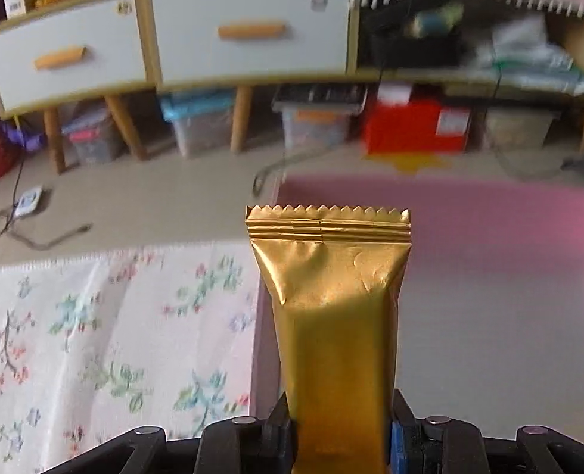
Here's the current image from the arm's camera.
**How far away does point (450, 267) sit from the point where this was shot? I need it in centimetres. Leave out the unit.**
25.4

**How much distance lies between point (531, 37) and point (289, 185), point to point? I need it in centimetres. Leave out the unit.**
86.9

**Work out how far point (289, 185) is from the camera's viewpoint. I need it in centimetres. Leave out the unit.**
25.1

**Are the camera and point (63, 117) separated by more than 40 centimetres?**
Yes

